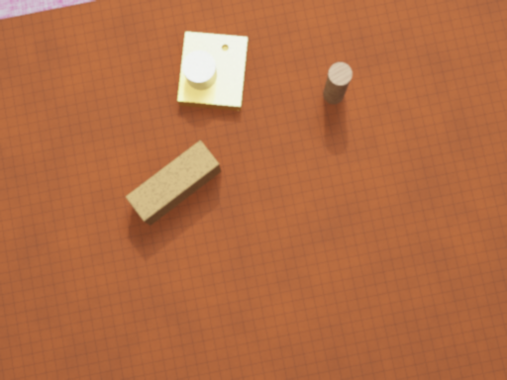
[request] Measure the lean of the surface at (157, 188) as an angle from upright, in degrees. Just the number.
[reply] 90
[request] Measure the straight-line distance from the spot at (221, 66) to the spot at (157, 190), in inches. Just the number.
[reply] 7.2
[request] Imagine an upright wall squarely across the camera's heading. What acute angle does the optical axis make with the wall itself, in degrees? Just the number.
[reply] 8
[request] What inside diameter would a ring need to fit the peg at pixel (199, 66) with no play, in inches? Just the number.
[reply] 1.6
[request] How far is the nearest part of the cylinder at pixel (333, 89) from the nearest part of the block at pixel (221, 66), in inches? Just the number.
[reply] 4.1
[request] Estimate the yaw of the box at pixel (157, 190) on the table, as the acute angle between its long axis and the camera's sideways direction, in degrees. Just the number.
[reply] 38
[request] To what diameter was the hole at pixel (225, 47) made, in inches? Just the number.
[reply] 0.4
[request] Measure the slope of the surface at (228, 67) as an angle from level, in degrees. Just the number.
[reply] 0
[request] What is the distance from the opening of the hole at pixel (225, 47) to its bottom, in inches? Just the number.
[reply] 0.4
